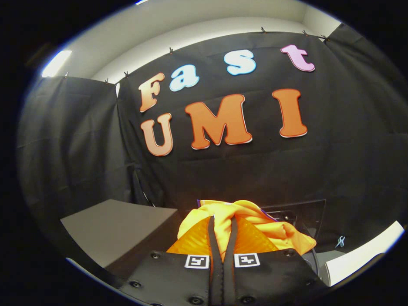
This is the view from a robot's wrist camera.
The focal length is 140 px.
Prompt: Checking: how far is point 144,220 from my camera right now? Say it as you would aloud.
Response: thirteen inches

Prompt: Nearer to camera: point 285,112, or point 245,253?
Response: point 245,253

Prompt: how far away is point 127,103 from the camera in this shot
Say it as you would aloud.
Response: forty-two inches

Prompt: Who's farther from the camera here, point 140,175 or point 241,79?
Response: point 140,175

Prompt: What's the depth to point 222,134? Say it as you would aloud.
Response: thirty-one inches

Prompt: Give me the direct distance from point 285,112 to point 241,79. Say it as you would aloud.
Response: thirteen inches

